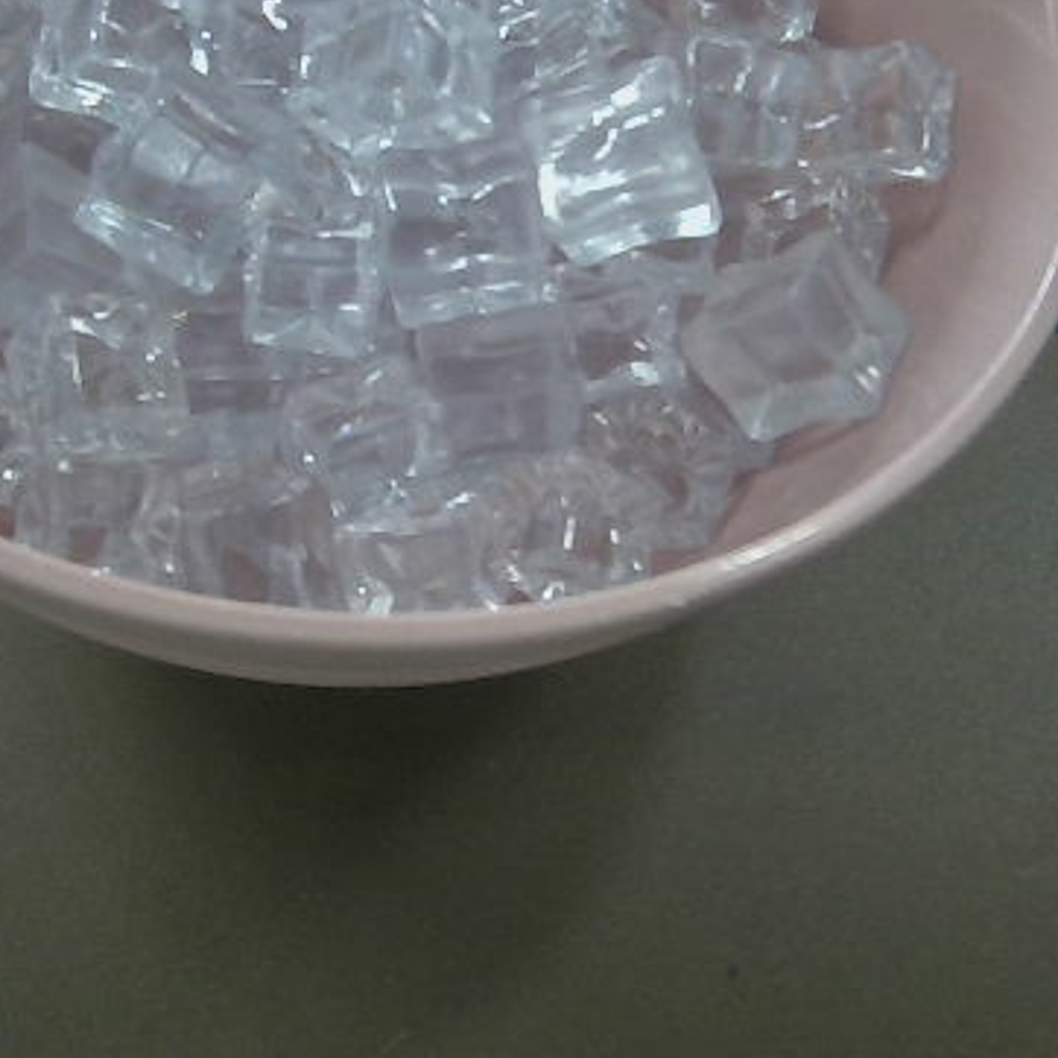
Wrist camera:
breadth of the ice located at (x=793, y=340): 2.8 centimeters
